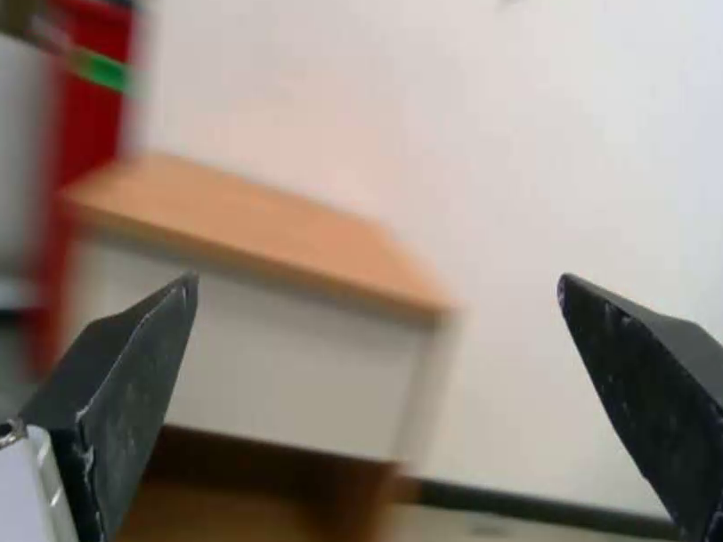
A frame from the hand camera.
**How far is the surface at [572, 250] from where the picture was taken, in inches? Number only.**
36.3

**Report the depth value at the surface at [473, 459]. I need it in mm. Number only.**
1007

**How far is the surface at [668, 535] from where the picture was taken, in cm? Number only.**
125.6

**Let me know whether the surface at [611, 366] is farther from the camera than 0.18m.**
No

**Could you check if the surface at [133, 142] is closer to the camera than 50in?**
Yes

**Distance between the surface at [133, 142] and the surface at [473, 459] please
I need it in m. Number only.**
0.845

